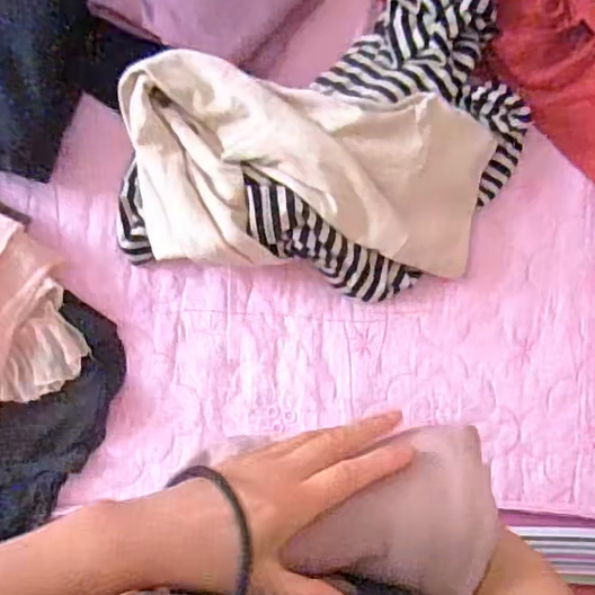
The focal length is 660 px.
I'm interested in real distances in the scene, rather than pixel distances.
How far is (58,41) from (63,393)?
42.0 centimetres

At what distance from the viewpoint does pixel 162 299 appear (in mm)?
820

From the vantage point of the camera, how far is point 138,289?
82.5cm

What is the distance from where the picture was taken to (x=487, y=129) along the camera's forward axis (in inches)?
31.25

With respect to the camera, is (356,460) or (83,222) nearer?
(356,460)

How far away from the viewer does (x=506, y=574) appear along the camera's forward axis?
14.40 inches

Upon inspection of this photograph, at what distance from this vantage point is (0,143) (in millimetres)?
846

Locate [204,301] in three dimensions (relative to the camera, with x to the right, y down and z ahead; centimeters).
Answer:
(-11.2, 1.1, 81.6)

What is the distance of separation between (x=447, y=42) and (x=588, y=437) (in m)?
0.48

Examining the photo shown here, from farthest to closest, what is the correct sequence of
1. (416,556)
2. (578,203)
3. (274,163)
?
1. (578,203)
2. (274,163)
3. (416,556)

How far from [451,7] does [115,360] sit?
1.814 feet

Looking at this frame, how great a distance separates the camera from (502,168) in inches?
32.28

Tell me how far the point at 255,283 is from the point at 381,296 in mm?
154

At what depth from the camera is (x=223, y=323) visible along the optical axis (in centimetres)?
80.8

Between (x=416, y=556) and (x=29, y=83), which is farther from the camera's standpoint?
(x=29, y=83)

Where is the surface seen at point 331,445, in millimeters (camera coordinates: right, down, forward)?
(20, 85, 363)

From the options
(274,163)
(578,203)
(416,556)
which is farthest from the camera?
(578,203)

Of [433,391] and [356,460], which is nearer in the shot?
[356,460]

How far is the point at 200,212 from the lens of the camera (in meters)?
0.75

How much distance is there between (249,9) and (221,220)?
0.845 ft

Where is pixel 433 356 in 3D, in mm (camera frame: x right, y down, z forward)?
(165, 76, 795)

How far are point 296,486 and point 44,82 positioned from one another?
683mm

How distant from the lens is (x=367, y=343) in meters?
0.80
